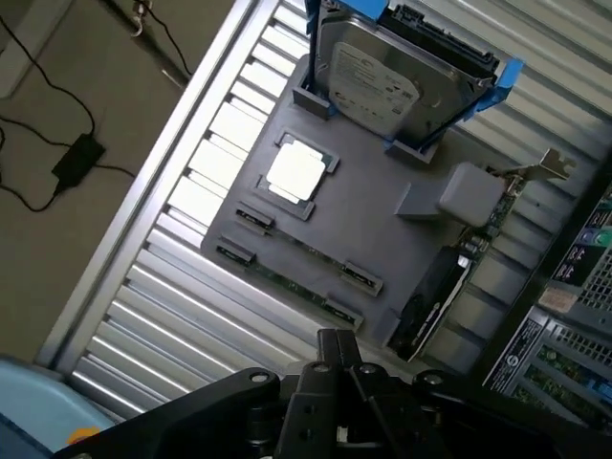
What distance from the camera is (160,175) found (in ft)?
1.177

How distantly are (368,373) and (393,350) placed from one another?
0.653 ft

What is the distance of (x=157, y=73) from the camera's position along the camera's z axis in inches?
47.79

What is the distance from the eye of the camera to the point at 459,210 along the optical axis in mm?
204

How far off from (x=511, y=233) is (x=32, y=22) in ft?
4.986

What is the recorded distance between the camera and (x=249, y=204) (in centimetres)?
34.2

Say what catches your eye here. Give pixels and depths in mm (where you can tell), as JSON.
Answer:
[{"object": "taller green expansion card", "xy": [483, 225]}, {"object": "hard drive", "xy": [382, 81], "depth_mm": 236}, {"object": "square processor chip", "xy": [296, 172], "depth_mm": 328}, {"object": "ram", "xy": [286, 279], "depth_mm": 346}, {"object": "gray parts fixture", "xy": [382, 244], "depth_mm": 342}]

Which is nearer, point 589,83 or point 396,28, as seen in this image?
point 396,28

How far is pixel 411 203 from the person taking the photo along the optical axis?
0.303 meters

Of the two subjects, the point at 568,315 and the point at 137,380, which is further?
the point at 137,380

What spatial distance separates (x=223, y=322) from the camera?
1.172 feet

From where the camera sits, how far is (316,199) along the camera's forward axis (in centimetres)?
34.2

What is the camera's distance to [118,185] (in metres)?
1.232

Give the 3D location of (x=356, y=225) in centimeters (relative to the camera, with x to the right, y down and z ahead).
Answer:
(4.6, -0.8, 34.2)

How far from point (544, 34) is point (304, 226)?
28.3 cm

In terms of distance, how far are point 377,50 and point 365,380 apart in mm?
176

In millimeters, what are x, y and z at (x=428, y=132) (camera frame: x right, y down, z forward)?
(91, -75, 277)

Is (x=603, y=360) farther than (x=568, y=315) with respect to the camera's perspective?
No
